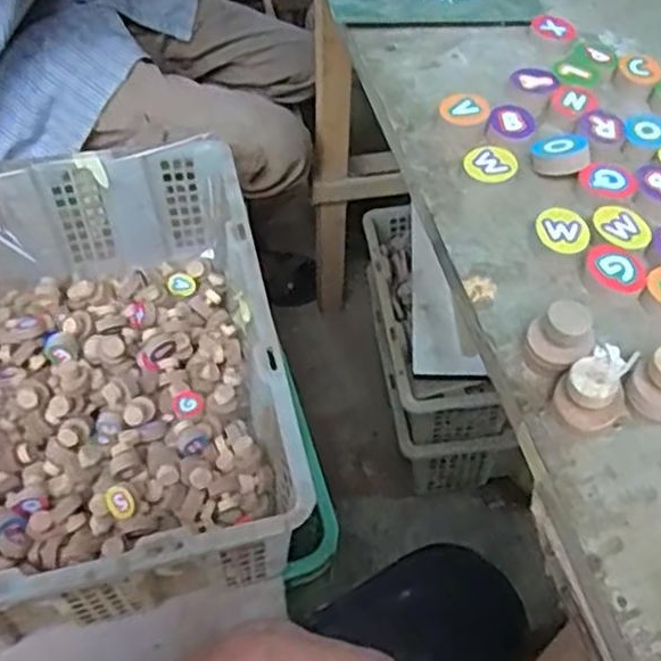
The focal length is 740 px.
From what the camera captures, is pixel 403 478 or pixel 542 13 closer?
pixel 542 13

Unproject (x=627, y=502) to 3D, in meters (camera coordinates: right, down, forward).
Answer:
(0.118, 0.067, 0.289)

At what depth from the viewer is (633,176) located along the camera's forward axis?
38.3 cm

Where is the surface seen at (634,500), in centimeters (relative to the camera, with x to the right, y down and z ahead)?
(12.1, 6.6, 29.0)

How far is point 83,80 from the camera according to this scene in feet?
3.055

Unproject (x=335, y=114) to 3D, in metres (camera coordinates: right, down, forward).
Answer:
(0.007, -0.288, 0.962)

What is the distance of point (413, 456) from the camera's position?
0.990 metres

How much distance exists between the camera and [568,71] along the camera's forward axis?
17.25 inches

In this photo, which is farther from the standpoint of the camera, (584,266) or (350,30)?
(350,30)

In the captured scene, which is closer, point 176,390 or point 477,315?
point 477,315

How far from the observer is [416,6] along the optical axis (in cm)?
48.1

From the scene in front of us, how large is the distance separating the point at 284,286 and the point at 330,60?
1.700 feet

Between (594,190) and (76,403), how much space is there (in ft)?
1.898

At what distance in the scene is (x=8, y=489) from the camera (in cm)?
76.5

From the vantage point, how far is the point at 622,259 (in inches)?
13.67

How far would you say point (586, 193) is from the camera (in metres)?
0.382

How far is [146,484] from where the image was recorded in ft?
2.425

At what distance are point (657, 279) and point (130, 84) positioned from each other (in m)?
0.768

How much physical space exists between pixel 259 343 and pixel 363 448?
0.521 metres

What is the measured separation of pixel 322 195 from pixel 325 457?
409 mm

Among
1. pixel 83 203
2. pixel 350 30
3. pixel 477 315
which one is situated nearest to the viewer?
pixel 477 315

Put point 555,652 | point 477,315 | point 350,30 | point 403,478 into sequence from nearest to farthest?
point 477,315 → point 350,30 → point 555,652 → point 403,478

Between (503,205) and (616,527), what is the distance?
0.176 metres
